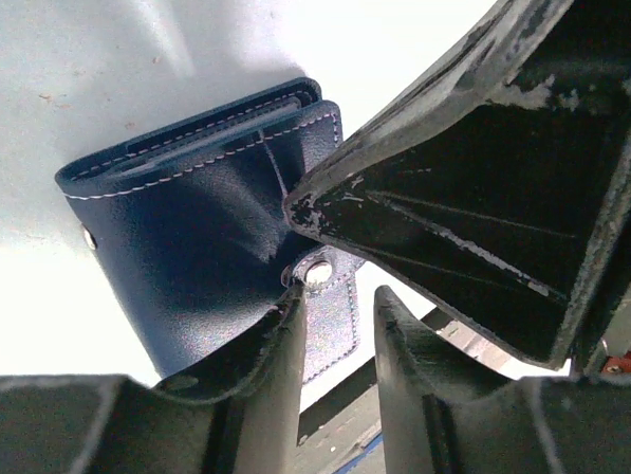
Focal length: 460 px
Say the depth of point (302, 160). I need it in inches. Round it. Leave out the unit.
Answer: 5
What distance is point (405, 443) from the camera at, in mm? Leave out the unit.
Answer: 73
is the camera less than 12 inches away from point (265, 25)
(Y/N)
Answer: Y
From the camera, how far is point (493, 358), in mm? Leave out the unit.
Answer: 330
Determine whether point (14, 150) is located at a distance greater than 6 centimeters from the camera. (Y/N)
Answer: Y
